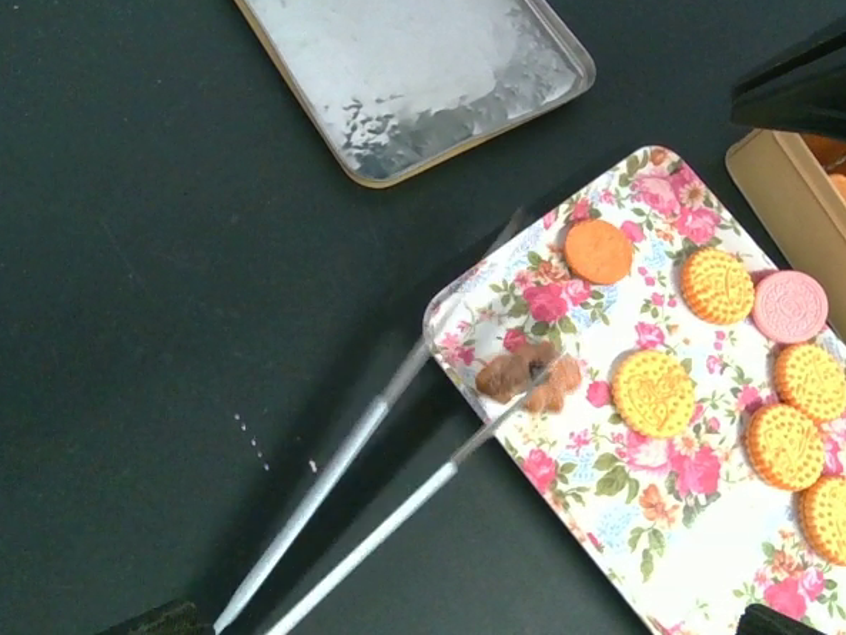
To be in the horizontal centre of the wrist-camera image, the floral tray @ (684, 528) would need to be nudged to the left.
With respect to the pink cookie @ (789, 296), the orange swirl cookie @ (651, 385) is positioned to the left in the frame.
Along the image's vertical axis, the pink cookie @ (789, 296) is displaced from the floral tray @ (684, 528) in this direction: up.
